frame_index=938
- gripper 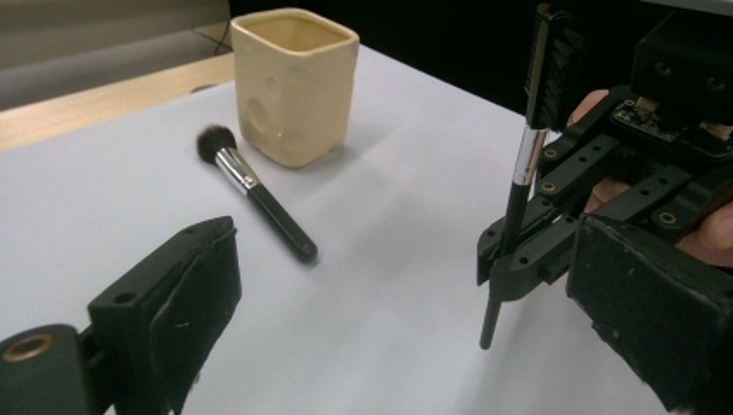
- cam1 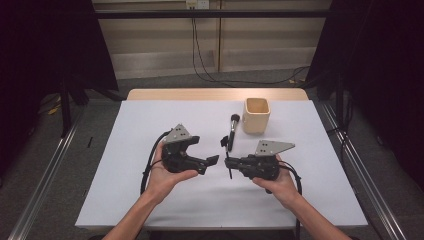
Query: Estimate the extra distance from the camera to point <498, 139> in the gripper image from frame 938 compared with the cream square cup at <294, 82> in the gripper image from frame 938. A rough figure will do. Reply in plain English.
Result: My estimate is 0.17 meters.
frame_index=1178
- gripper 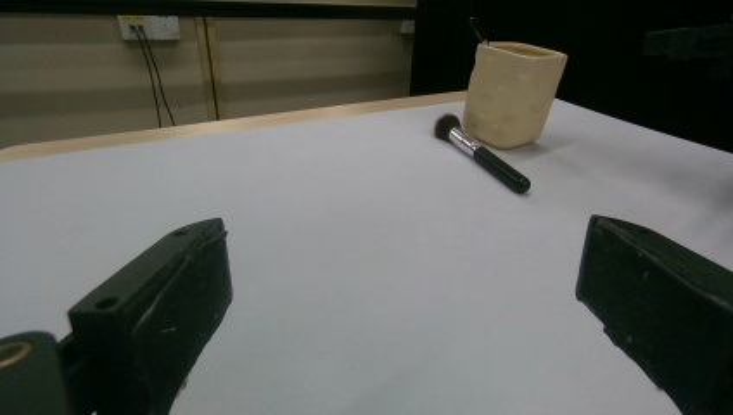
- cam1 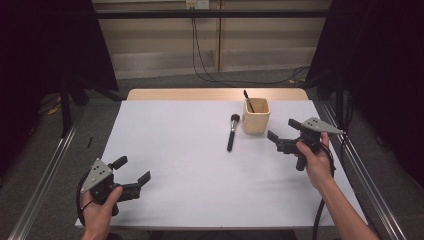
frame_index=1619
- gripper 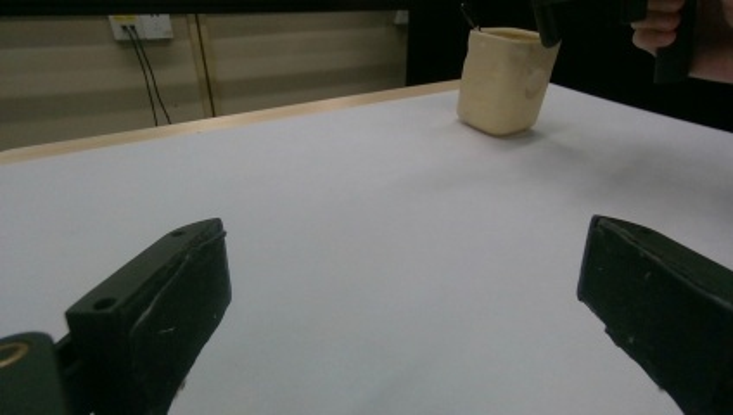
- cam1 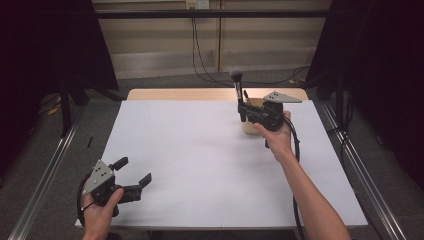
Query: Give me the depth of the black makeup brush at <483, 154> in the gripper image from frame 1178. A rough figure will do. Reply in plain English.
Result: Roughly 0.40 meters.
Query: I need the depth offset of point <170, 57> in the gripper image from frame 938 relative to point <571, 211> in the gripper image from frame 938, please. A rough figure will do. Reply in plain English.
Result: The gap is 1.43 meters.
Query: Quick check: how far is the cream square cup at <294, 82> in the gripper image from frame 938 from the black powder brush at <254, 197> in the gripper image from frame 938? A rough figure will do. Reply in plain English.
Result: Somewhere around 0.09 meters.
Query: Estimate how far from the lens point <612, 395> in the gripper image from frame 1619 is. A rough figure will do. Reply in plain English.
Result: 0.18 meters or so.
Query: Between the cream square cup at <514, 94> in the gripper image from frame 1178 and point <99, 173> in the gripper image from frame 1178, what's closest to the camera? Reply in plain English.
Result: I'd say point <99, 173> in the gripper image from frame 1178.
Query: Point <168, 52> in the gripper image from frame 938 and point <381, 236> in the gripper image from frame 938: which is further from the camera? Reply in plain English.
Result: Point <168, 52> in the gripper image from frame 938 sits farther back.
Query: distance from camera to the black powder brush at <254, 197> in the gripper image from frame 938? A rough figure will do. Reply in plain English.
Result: 0.29 meters or so.
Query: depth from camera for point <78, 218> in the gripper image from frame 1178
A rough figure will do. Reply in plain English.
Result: Roughly 0.28 meters.
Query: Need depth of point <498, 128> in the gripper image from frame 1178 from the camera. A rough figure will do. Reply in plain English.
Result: Point <498, 128> in the gripper image from frame 1178 sits about 0.44 meters away.
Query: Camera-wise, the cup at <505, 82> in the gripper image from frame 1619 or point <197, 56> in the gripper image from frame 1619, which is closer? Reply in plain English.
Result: That's the cup at <505, 82> in the gripper image from frame 1619.
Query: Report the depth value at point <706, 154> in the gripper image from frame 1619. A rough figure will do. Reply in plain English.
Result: About 0.44 meters.
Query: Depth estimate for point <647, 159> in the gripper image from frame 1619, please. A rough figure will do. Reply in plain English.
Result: Roughly 0.42 meters from the viewpoint.
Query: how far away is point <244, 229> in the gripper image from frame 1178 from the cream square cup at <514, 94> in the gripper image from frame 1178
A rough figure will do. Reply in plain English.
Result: Looks like 0.32 meters.
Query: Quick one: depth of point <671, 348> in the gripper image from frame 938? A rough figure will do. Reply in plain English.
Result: Maybe 0.07 meters.
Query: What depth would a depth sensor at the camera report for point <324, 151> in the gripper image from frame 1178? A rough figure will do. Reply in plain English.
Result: Roughly 0.41 meters from the viewpoint.
